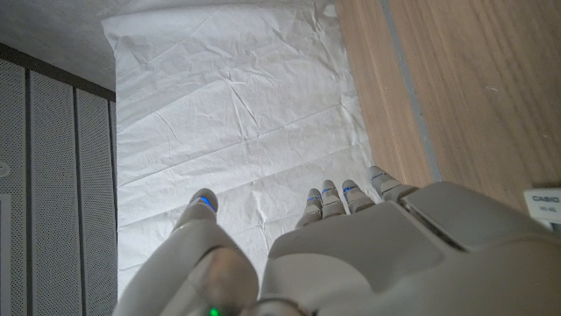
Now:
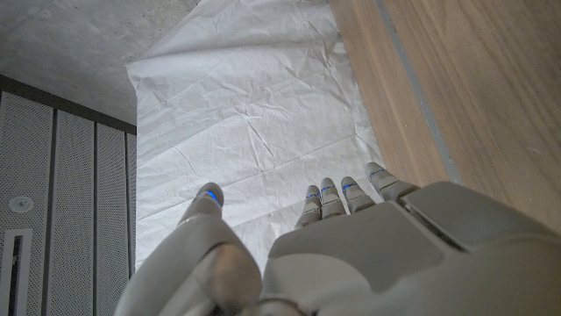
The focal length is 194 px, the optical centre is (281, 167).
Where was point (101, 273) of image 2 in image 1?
[88, 241]
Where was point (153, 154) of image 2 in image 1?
[134, 120]
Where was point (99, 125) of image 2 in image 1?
[78, 90]
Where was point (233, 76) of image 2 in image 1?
[217, 38]
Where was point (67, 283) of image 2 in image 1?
[52, 250]
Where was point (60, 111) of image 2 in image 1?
[33, 72]
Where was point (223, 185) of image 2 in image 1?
[205, 153]
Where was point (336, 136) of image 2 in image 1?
[321, 105]
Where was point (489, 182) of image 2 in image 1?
[452, 133]
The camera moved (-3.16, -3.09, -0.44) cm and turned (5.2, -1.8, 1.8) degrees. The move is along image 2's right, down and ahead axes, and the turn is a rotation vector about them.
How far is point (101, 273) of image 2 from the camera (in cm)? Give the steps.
Match in image 1: (88, 241)
Lens distortion: small, but non-square pixels can throw off triangulation
Depth by eye ~ 114.1 cm
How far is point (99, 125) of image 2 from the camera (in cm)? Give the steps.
Match in image 1: (78, 90)
Lens distortion: small, but non-square pixels can throw off triangulation
Depth by eye ~ 133.1 cm
